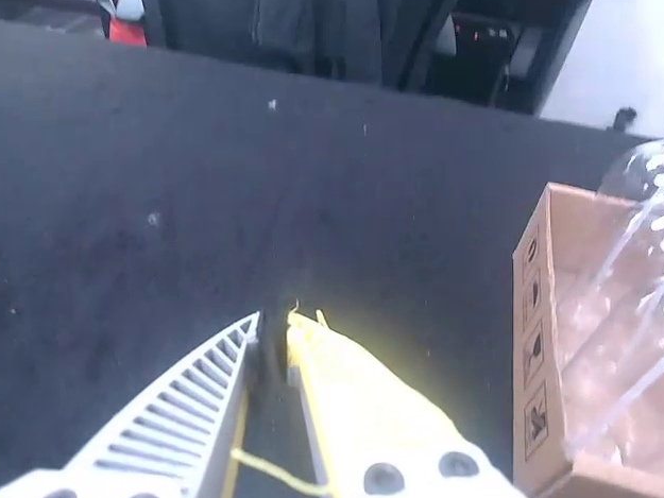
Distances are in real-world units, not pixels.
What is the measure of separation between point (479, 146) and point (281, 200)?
187 millimetres

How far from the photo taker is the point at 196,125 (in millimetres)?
415

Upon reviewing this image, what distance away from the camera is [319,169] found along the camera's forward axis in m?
0.374

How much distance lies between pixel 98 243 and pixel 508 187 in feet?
0.969

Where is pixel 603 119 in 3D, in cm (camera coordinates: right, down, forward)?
(85.1, -40.6, 153.8)

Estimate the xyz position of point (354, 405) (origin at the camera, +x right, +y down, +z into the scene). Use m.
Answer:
(0.004, 0.029, 0.092)

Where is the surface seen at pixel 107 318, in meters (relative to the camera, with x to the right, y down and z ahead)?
(-0.120, 0.037, 0.257)

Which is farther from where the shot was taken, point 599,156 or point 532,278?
point 599,156

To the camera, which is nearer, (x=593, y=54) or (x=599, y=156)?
(x=599, y=156)

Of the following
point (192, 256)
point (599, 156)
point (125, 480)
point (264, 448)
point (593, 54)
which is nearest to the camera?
point (125, 480)

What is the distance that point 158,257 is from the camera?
29.4 centimetres

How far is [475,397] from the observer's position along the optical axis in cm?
24.0

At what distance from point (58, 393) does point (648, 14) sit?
5.392ft

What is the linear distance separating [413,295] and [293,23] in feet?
1.466

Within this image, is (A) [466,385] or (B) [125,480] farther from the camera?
(A) [466,385]

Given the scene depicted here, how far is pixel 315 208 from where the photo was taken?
0.338 metres

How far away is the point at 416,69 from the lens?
677mm

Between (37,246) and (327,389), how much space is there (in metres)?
0.269

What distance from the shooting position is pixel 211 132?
40.8 cm

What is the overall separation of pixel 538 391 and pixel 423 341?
0.233ft

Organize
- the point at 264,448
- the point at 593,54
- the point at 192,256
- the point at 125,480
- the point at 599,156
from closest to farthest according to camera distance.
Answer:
the point at 125,480, the point at 264,448, the point at 192,256, the point at 599,156, the point at 593,54

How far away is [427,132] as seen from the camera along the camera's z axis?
0.428 m

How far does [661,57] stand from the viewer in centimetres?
140.3
